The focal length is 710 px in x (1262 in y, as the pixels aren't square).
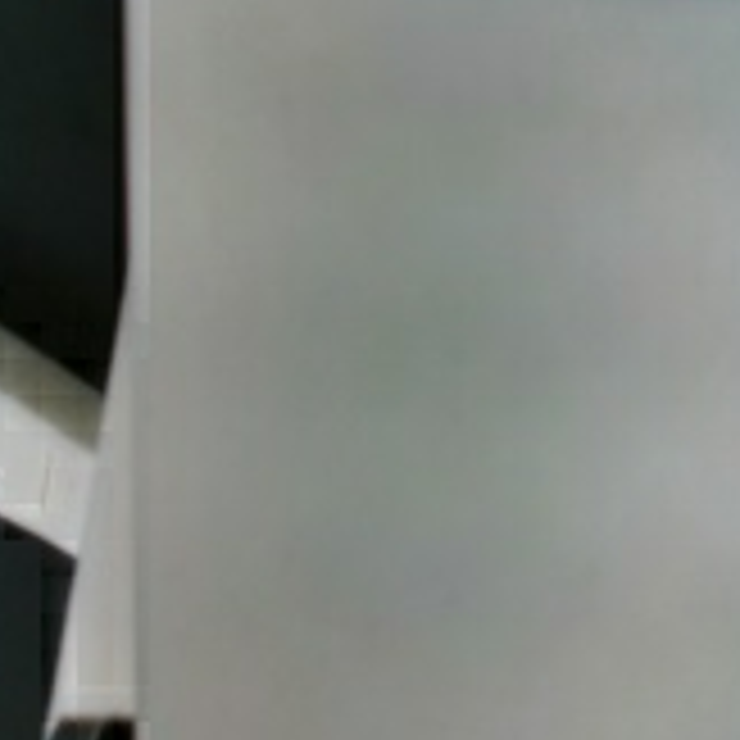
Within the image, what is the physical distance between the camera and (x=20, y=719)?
0.270 metres

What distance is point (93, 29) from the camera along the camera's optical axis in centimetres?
24.0

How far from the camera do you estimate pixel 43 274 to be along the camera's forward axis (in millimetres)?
250

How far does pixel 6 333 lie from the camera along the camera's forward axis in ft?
0.824

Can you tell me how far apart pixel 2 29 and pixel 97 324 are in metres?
0.060

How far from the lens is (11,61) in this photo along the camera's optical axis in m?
0.242

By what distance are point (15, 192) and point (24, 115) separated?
15mm

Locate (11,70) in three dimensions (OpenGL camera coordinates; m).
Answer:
(-0.117, 0.055, -0.243)

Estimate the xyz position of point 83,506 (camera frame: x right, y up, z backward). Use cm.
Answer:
(-8.9, -2.4, -22.9)

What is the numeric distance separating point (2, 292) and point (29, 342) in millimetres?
13

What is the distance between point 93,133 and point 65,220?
1.9 centimetres

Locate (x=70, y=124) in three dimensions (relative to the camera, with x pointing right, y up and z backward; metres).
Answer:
(-0.098, 0.045, -0.244)

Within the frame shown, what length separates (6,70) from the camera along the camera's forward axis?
0.243 meters

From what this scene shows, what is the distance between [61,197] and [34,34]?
3.0 centimetres

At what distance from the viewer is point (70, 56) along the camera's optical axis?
0.241m

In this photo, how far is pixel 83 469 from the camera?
0.228 m

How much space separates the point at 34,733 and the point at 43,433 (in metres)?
0.080

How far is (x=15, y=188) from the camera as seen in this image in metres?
0.247
